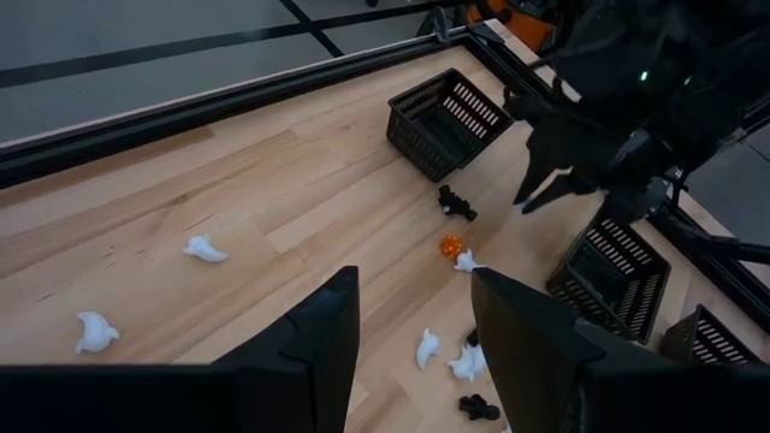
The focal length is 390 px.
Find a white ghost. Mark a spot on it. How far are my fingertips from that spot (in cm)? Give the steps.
Where the fingertips would meet: pixel (423, 288), depth ≈ 11.0 cm
White ghost: pixel (100, 332), depth ≈ 25.8 cm
Ahead = object depth − fingertip depth = 25.8 − 11.0 = 14.8 cm
Right of the fingertips ≈ -20.2 cm
Down from the fingertips ≈ 5.6 cm
Distance = √(ahead² + right² + down²) = √(14.8² + (-20.2)² + 5.6²) = 25.7 cm
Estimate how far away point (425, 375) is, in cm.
33.9
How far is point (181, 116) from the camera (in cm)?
36.4
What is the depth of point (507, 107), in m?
0.434
